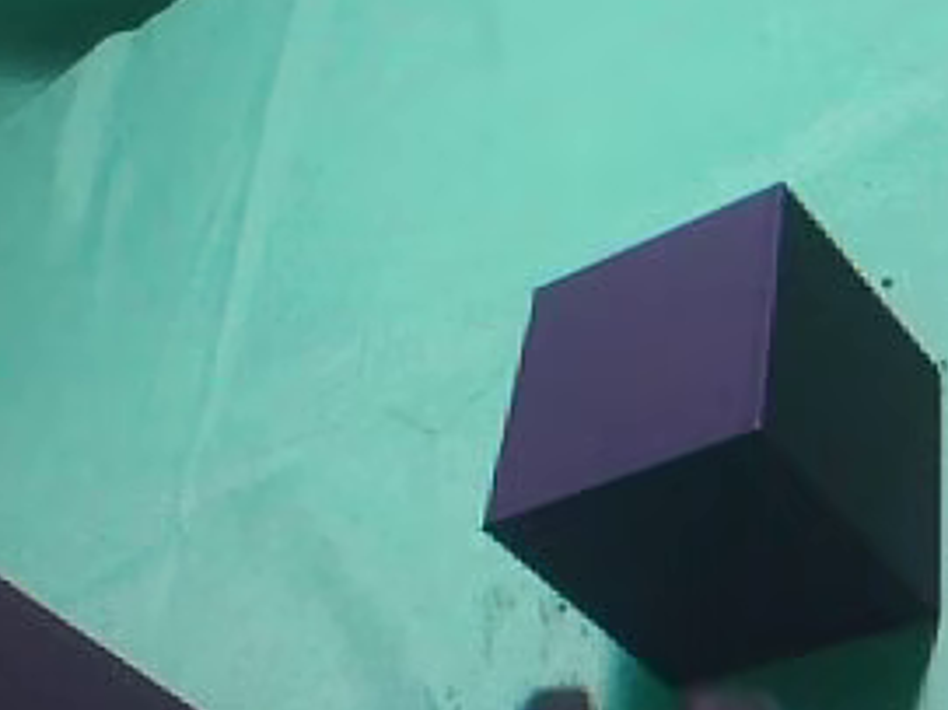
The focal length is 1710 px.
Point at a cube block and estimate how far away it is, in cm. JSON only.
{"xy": [715, 435], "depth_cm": 25.4}
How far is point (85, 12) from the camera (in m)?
0.799
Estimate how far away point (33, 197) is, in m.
0.706
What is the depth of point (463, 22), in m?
0.550
